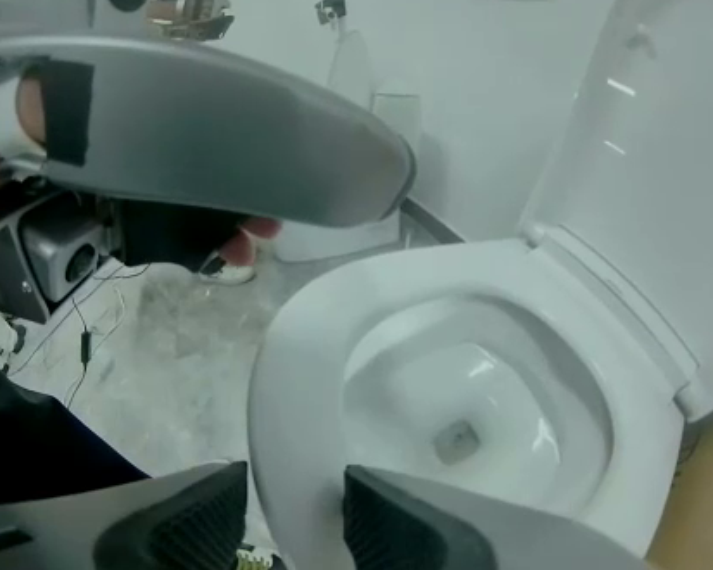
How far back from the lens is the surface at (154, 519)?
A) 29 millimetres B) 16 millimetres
A) 29 millimetres
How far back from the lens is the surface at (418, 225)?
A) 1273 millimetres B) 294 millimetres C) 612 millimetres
A) 1273 millimetres
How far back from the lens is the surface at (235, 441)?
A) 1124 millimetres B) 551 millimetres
B) 551 millimetres
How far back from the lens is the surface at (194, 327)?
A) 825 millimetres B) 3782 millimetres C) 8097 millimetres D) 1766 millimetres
A) 825 millimetres
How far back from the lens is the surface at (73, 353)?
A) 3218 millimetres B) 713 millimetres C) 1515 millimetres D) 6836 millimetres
B) 713 millimetres
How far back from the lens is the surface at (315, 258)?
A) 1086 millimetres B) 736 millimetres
A) 1086 millimetres
